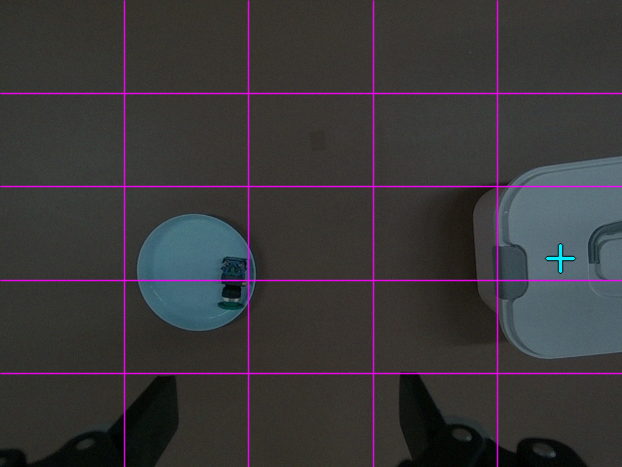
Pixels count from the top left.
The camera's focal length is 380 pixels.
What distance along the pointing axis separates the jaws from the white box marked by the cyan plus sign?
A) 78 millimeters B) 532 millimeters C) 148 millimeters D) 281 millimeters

D

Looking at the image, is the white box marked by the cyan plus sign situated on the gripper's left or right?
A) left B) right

B

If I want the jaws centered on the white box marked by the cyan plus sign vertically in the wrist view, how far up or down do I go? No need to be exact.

up 13 millimeters

